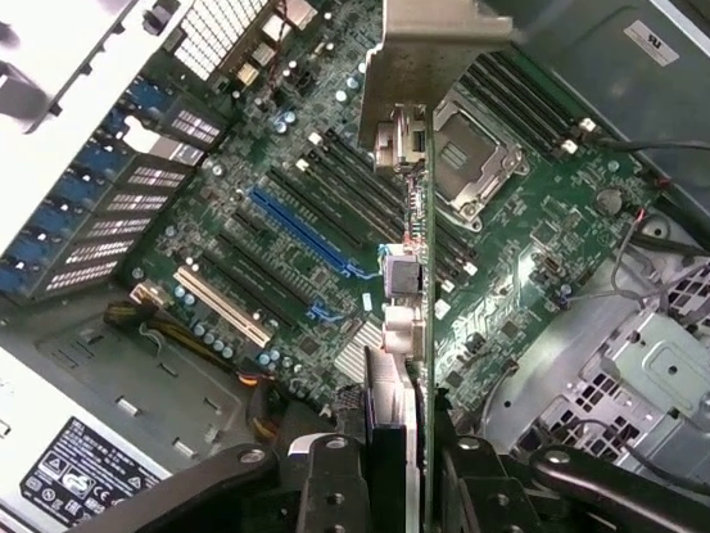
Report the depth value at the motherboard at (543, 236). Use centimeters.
The depth is 38.7 centimeters.
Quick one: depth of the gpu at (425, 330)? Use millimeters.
132 millimeters or so.
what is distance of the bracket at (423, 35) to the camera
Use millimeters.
The bracket at (423, 35) sits about 92 millimeters away.
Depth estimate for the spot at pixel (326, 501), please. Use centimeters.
8.7 centimeters.
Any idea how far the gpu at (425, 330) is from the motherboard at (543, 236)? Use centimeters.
Just about 28.8 centimeters.
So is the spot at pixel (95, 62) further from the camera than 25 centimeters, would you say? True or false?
true
